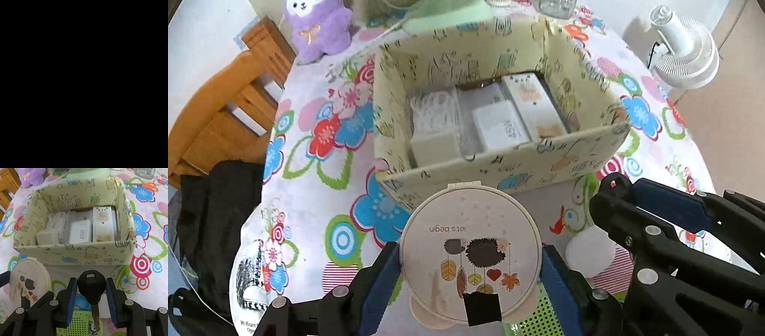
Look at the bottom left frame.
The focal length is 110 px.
Q: distance camera the black-headed key @ (91, 286)
A: 4.6 inches.
Q: The box @ (73, 254) and the black-headed key @ (91, 286): distance?
A: 2.6 inches.
Q: Depth check: which is nearer the camera, the surface at (151, 312) or the box @ (73, 254)?
A: The surface at (151, 312).
